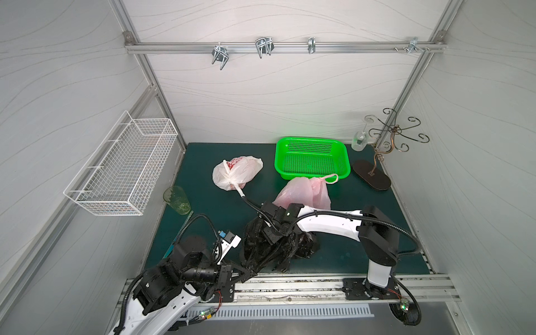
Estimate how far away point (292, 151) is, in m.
1.19
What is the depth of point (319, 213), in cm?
56.3
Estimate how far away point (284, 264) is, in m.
0.74
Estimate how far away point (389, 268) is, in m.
0.49
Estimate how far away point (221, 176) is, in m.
0.98
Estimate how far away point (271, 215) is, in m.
0.66
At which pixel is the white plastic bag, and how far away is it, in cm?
(232, 174), 95.1 cm
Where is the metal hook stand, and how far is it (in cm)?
(362, 169), 109.7 cm
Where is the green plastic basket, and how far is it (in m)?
(295, 157), 1.181 m
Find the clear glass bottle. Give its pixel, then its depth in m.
(360, 140), 0.983 m
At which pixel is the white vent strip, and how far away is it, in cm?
(206, 312), 69.4 cm
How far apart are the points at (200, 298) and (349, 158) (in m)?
0.87
